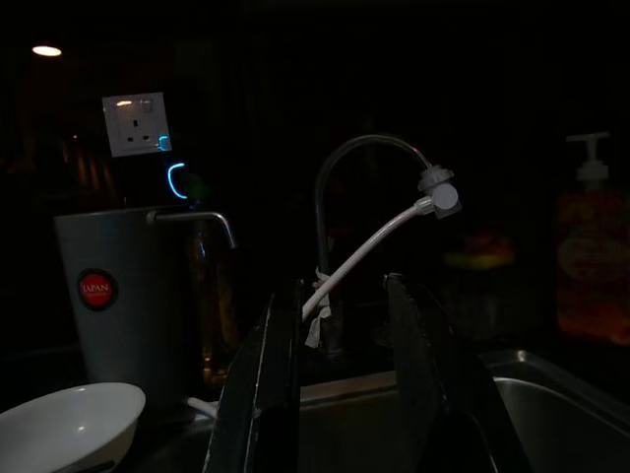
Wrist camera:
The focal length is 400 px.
Which one is deeper in the image, the spot at pixel column 185, row 216 or the spot at pixel column 117, row 155?
the spot at pixel column 117, row 155
How far back from the lens is the spot at pixel column 320, row 360? No need to be exact.
58 cm
What is the distance between the camera and the spot at pixel column 404, row 344? No need to be exact.
9 cm
In three-dimensional space, how far apart are the spot at pixel column 174, row 310 and the spot at pixel column 320, row 360? No need to be exact.
22 cm
Along the viewing direction, how far away is the spot at pixel column 99, row 249? No need to be exact.
44 cm
Checking: how far is the spot at pixel column 597, row 169 from the spot at pixel column 185, row 216? No need to be exact.
53 cm
